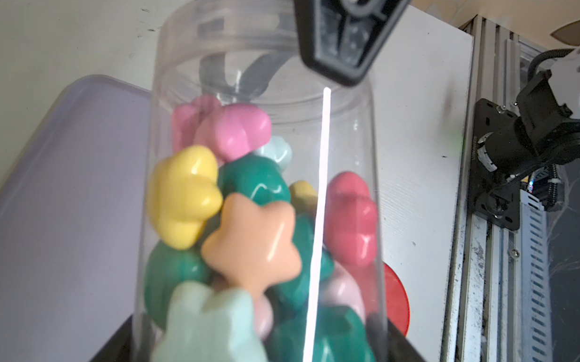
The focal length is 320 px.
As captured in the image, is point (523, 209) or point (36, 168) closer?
point (36, 168)

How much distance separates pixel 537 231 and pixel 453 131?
0.537 ft

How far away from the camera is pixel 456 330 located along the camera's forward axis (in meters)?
0.395

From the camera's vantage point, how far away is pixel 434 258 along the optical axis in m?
0.420

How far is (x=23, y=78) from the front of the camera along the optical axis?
0.348m

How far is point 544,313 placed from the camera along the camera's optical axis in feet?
1.416

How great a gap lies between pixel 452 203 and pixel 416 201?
0.178 feet

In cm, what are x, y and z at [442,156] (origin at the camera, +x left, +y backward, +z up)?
(-21.8, -48.3, 3.6)

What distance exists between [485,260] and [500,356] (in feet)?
0.322

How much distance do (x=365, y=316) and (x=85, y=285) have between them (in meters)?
0.317

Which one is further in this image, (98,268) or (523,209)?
(523,209)

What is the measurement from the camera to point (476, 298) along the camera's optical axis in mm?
416

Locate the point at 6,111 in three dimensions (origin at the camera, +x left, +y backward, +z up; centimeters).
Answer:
(32.8, -33.0, 7.6)

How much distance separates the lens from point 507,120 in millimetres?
529

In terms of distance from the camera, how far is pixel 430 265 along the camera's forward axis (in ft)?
1.363

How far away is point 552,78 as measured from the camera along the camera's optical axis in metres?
0.379

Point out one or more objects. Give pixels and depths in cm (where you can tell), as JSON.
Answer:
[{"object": "candies", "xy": [248, 247]}, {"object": "lilac tray", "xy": [27, 237], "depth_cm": 29.6}]
